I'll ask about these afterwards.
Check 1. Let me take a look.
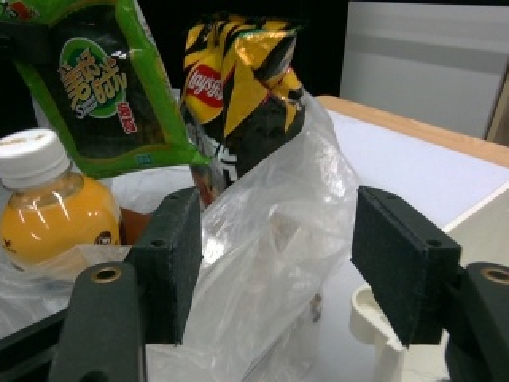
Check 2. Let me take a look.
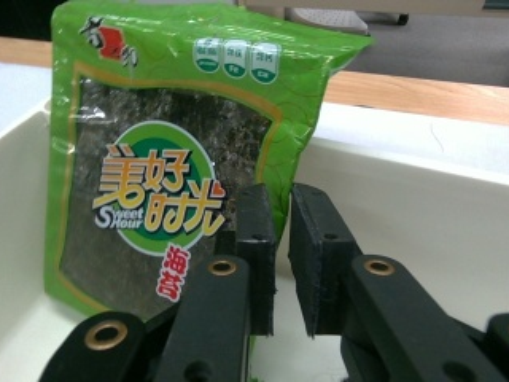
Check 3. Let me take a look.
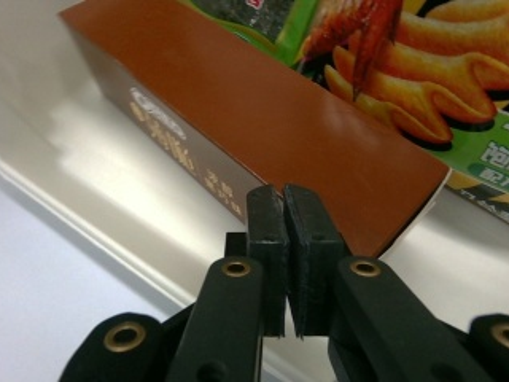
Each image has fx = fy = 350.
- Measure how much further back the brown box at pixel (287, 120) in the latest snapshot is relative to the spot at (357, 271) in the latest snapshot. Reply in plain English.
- Estimated 0.06 m.
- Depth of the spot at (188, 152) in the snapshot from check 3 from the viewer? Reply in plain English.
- About 0.16 m.
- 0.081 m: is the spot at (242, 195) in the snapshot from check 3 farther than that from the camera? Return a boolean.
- True
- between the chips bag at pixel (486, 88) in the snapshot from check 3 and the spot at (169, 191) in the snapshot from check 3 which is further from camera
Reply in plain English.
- The spot at (169, 191) in the snapshot from check 3 is further.
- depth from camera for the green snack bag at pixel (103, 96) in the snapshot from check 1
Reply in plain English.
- 0.23 m, roughly.
